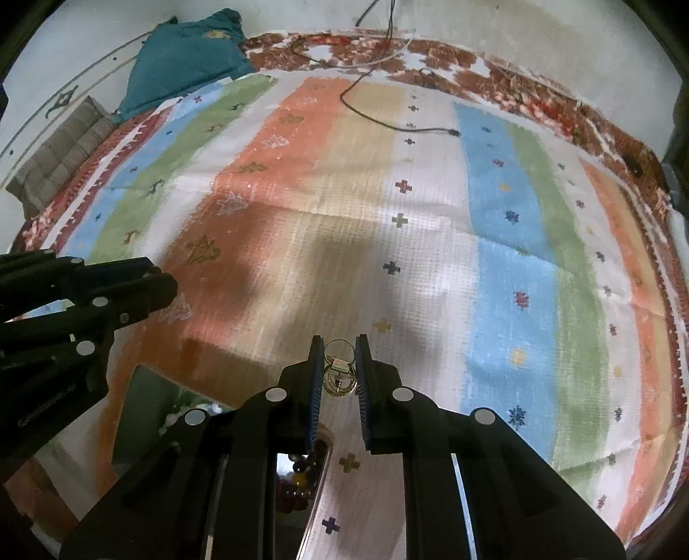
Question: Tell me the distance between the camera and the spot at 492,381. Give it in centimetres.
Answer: 18.9 cm or so.

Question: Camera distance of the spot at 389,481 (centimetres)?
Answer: It's roughly 15.2 cm from the lens.

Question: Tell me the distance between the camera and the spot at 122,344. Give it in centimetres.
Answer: Close to 18.5 cm.

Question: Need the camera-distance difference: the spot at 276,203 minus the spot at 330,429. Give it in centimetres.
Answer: Around 9.8 cm, I think.

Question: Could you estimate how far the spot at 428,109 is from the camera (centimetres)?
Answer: It's about 39.1 cm away.

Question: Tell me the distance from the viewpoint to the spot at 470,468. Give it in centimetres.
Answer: I'd estimate 5.4 cm.

